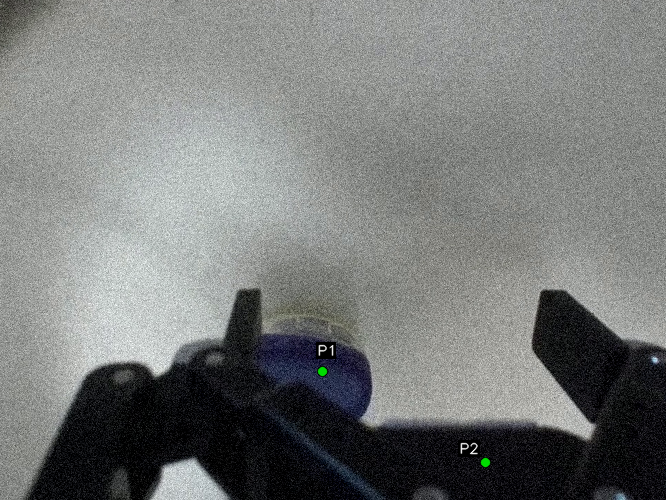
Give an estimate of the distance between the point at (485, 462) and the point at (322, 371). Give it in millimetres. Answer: The distance is about 119 mm.
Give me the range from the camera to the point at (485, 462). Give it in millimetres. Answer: I'd say 89 mm.
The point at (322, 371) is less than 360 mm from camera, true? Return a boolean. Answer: True
